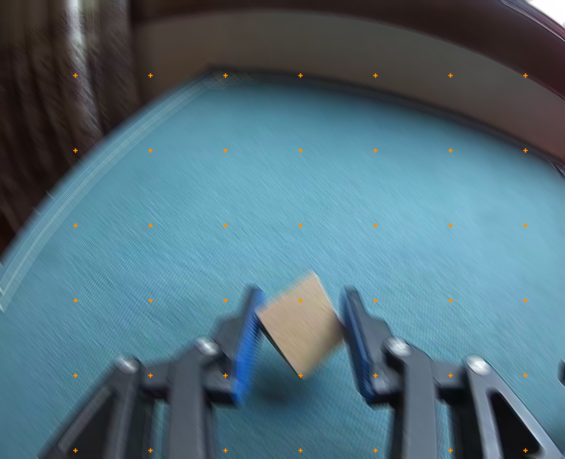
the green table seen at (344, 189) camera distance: 223 millimeters
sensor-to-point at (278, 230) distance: 192 millimeters
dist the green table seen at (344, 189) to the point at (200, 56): 421 millimeters
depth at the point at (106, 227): 189 millimeters
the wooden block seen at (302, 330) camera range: 103 millimeters
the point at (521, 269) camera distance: 166 millimeters
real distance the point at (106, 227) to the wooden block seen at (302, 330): 179 millimeters
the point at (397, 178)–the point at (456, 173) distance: 83 millimeters
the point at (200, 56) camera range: 431 millimeters
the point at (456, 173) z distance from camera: 249 millimeters
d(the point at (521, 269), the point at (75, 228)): 386 millimeters
